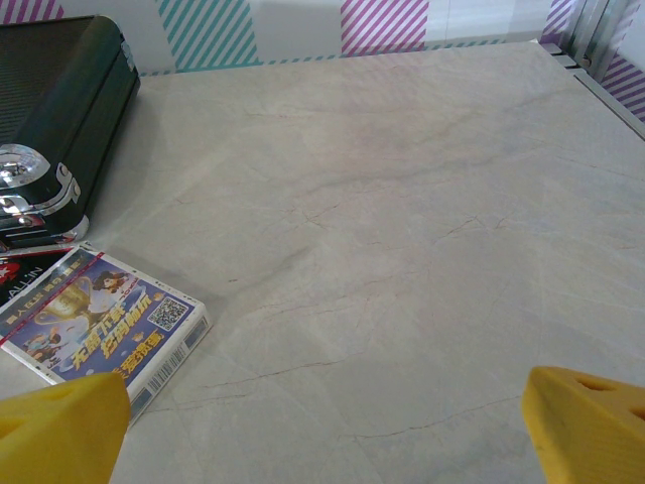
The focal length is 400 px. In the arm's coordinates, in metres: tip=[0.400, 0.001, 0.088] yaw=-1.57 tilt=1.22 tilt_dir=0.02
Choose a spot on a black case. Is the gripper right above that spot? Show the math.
Black case: at (68, 73)
Where the gripper would land: (333, 478)
Offset right in the picture ≈ -0.159 m
Offset up in the picture ≈ 0.209 m
Picture right, in the arm's axes = (cos(yaw), sin(yaw)) = (cos(-1.57), sin(-1.57)) = (0.001, -1.000)
Picture up, in the arm's axes = (-sin(yaw), cos(yaw)) = (1.000, 0.001)
Move = offset right · picture right + offset up · picture up = -0.159 · (0.001, -1.000) + 0.209 · (1.000, 0.001) = (0.209, 0.159) m
New position = tip + move = (0.400, 0.001) + (0.209, 0.159) = (0.609, 0.160) m
Distance to move = √(0.209² + 0.159²) = 0.263 m
Lined up (within 0.02 m)? 0.263 ≥ 0.02, so no
